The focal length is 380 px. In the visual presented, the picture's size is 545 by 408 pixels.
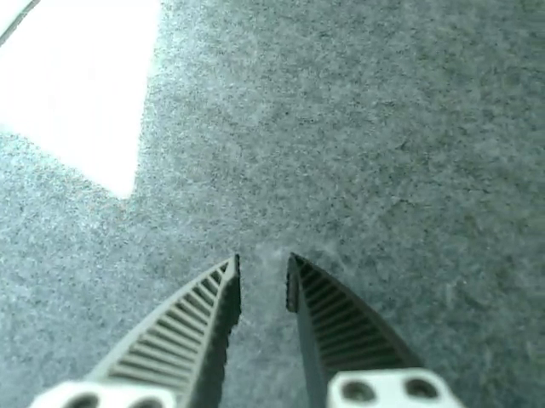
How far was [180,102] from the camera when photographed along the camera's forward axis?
0.702 feet

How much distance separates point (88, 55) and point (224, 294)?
18.5 centimetres

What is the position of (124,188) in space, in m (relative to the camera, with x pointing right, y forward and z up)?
(-0.075, 0.198, 0.008)

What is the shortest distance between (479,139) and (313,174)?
8.9 cm

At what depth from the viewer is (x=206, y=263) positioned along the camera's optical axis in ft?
0.605

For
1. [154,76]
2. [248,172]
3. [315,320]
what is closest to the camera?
[315,320]

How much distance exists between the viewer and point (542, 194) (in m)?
0.192

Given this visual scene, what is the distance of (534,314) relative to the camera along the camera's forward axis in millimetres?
173

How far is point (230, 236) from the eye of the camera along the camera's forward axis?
0.618 ft

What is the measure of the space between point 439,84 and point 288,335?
15.7cm

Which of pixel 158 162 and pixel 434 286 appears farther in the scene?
pixel 158 162

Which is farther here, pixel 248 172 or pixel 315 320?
pixel 248 172

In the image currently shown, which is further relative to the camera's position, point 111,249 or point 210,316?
point 111,249

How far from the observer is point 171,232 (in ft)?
0.624

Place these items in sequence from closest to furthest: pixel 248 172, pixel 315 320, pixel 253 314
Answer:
pixel 315 320, pixel 253 314, pixel 248 172

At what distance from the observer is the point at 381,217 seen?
0.189 m

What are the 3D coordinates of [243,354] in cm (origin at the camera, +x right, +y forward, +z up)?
(-1.2, 17.0, -6.6)

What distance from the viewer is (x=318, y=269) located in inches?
4.82

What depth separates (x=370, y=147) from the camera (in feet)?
0.662

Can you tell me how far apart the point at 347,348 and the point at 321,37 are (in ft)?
0.627

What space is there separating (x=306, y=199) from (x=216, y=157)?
0.053m

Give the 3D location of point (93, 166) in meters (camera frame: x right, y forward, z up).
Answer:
(-0.093, 0.202, 0.020)

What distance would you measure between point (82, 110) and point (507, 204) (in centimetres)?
22.8
